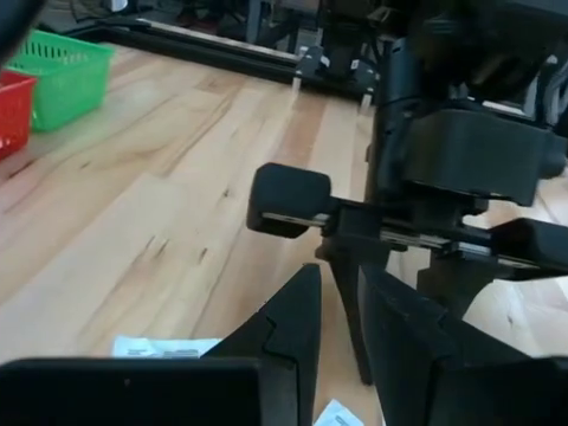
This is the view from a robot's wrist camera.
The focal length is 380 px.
(1) With pixel columns counted from the left edge, is the small white packet at <129, 347>'s column minus the centre column negative or positive?
Solution: negative
(2) Hand placement for shoving the small white packet at <129, 347> away from the gripper: right or left side of it, from the camera's view?
Solution: right
